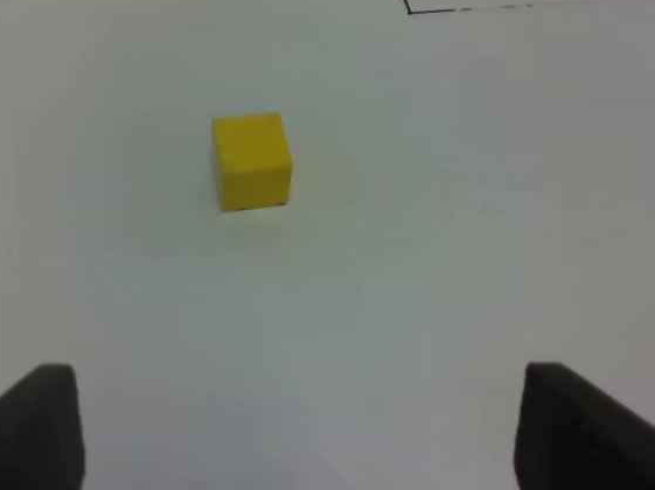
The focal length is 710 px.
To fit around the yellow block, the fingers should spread 0.04 meters.
